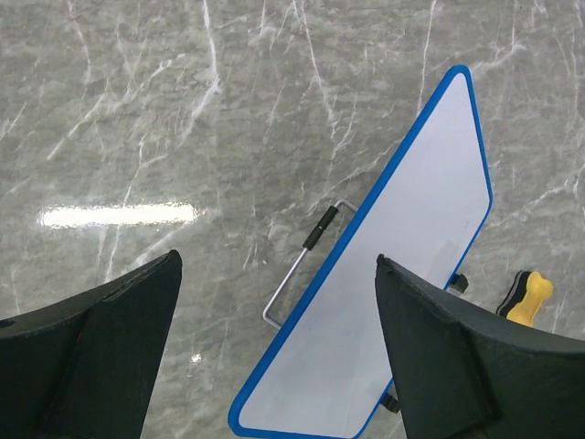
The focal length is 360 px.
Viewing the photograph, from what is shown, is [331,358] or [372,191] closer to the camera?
[372,191]

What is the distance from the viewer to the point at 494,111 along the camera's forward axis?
1.451 feet

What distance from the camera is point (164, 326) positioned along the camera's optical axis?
133 millimetres

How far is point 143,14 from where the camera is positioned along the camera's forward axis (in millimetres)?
363

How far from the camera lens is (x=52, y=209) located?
1.099ft

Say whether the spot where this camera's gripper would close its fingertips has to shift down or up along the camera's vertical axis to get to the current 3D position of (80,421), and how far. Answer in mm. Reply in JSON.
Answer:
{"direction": "down", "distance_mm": 29}

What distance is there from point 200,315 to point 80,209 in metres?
0.153

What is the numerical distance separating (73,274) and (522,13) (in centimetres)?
61.3

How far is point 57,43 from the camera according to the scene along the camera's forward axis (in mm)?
345

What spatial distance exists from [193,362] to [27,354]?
12.28 inches

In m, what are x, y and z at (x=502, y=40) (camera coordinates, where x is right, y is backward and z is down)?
(0.270, -0.452, -0.231)

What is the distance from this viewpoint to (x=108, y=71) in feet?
1.158

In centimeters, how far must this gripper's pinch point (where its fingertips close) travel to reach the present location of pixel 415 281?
5.8

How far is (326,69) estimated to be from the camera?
400 millimetres

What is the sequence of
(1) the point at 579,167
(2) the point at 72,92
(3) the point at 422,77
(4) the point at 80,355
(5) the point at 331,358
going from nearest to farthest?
(4) the point at 80,355, (5) the point at 331,358, (2) the point at 72,92, (3) the point at 422,77, (1) the point at 579,167

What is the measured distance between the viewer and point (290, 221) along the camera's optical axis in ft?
1.247

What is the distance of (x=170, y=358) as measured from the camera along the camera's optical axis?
1.139 ft

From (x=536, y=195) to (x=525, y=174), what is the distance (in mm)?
30

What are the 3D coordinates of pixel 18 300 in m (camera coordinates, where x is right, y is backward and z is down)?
(-0.250, -0.324, 0.072)

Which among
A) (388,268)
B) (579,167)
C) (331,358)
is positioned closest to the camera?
(388,268)

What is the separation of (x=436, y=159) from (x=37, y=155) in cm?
35.7

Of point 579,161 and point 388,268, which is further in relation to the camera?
point 579,161

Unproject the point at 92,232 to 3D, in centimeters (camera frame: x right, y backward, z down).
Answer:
(-19.0, -34.1, 1.0)

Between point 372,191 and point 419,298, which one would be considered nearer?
point 419,298

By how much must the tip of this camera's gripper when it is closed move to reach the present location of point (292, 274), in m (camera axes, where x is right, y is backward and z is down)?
(0.007, -0.227, 0.038)

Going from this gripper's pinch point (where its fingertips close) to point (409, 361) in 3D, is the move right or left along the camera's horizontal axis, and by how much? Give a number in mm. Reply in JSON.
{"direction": "right", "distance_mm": 41}

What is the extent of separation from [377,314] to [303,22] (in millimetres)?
322
